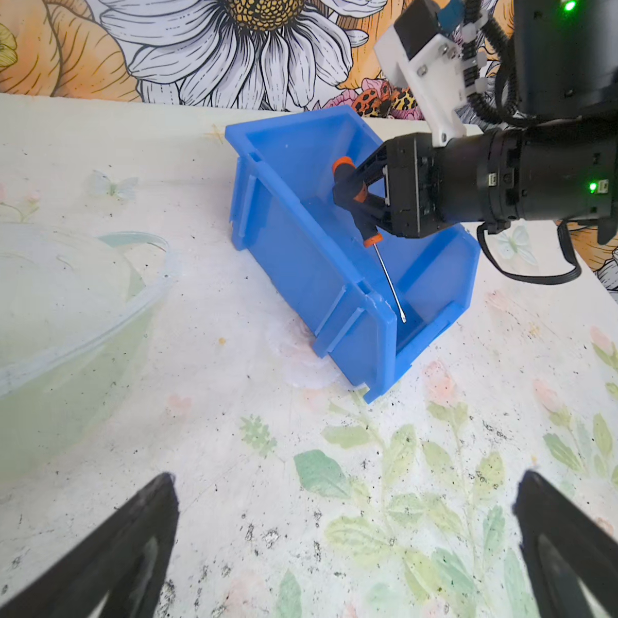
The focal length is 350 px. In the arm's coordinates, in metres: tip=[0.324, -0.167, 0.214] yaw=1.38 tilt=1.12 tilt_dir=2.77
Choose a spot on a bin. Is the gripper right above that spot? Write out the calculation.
Bin: pixel (295, 251)
Spot straight below the gripper: (246, 540)
Offset right in the picture: about 0.002 m
Offset up in the picture: about 0.198 m
Picture right, in the arm's axes = (cos(yaw), sin(yaw)) = (cos(1.38), sin(1.38)) = (0.190, 0.982)
Picture up, in the arm's axes = (-sin(yaw), cos(yaw)) = (-0.982, 0.190)
Move = offset right * picture right + offset up * picture up = 0.002 * (0.190, 0.982) + 0.198 * (-0.982, 0.190) = (-0.194, 0.040) m
Target = tip + move = (0.324, -0.167) + (-0.194, 0.040) = (0.130, -0.127) m
Distance to move = sqrt((-0.194)^2 + 0.040^2) = 0.198 m
Lined up (within 0.02 m)? 0.198 >= 0.02, so no
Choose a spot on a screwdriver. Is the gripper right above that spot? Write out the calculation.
Screwdriver: pixel (388, 279)
Spot straight below the gripper: (246, 540)
Offset right in the picture: about 0.129 m
Offset up in the picture: about 0.253 m
Picture right, in the arm's axes = (cos(yaw), sin(yaw)) = (cos(1.38), sin(1.38)) = (0.190, 0.982)
Picture up, in the arm's axes = (-sin(yaw), cos(yaw)) = (-0.982, 0.190)
Move = offset right * picture right + offset up * picture up = 0.129 * (0.190, 0.982) + 0.253 * (-0.982, 0.190) = (-0.224, 0.175) m
Target = tip + move = (0.324, -0.167) + (-0.224, 0.175) = (0.100, 0.008) m
Distance to move = sqrt((-0.224)^2 + 0.175^2) = 0.284 m
Lined up (within 0.02 m)? 0.284 >= 0.02, so no
